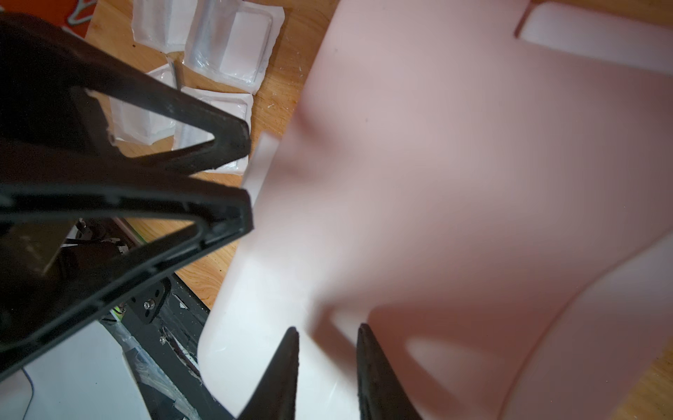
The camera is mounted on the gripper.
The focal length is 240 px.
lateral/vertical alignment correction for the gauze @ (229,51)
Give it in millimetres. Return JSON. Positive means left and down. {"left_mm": 130, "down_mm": -118}
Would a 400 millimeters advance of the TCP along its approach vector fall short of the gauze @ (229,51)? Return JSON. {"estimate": false}
